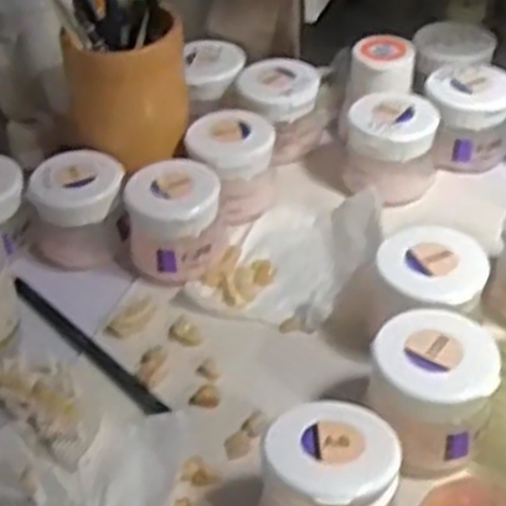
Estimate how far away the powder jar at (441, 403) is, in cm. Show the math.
Endpoints: (431, 308), (431, 478)
Real span: about 7.1 cm
Apparent span = 478 - 308 = 170 px
Focal length: about 900 px
Distance from the camera = focal length * real span / apparent span = 900 * 7.1 / 170 = 37.6 cm
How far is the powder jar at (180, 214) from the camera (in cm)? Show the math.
Endpoints: (174, 158), (174, 287)
Real span: about 7.0 cm
Apparent span = 287 - 158 = 129 px
Distance from the camera = focal length * real span / apparent span = 900 * 7.0 / 129 = 48.8 cm
